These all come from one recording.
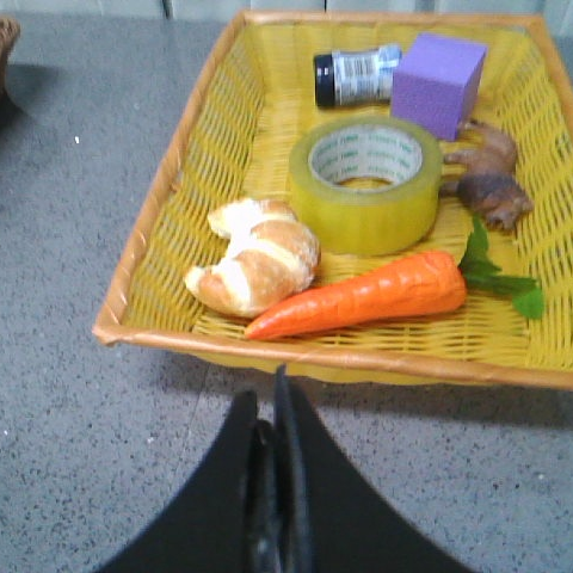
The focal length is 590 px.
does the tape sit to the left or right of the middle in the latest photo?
right
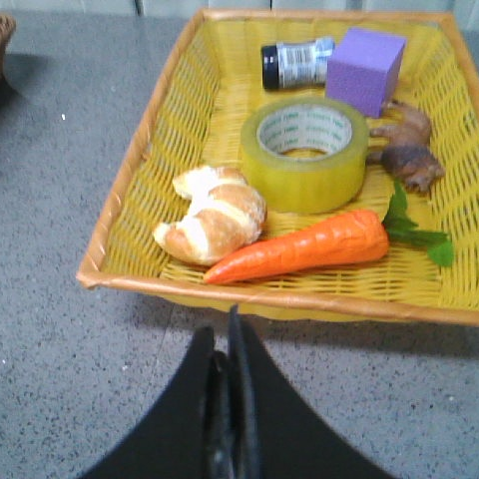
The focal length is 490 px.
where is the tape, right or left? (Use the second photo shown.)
right
